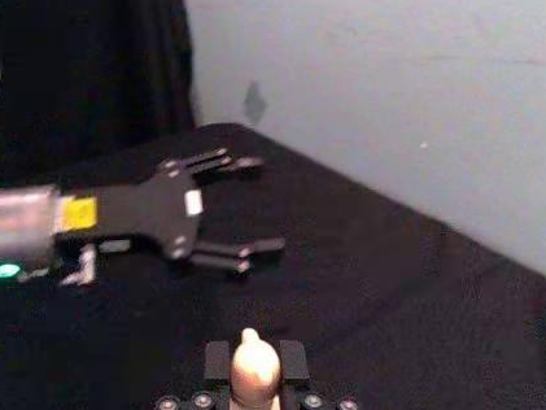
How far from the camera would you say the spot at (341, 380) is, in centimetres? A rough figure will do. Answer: 38 centimetres.
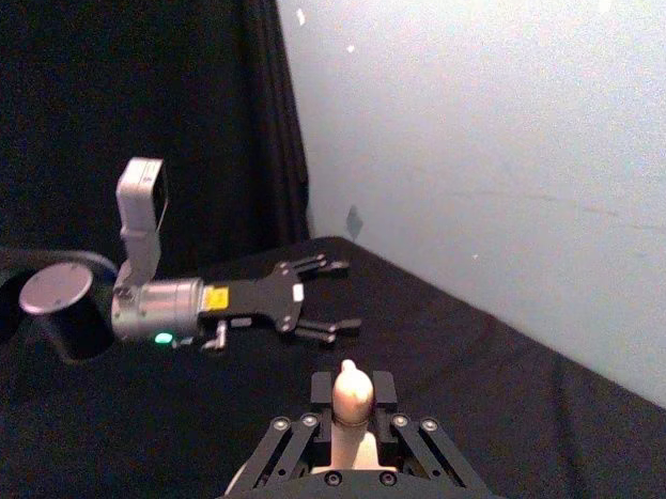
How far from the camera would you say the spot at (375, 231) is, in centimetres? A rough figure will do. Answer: 81 centimetres.
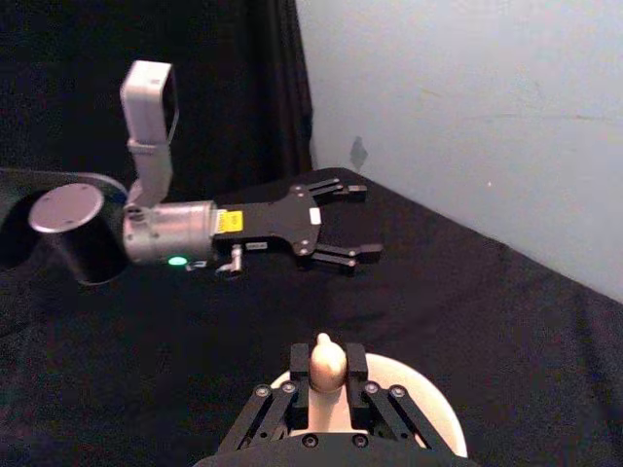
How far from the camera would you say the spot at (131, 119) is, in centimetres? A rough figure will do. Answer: 24 centimetres.
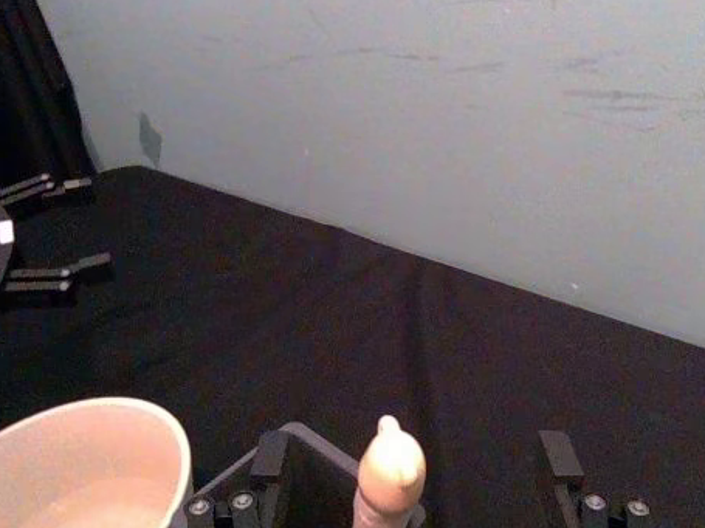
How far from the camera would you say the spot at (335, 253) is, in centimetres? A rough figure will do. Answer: 57 centimetres.
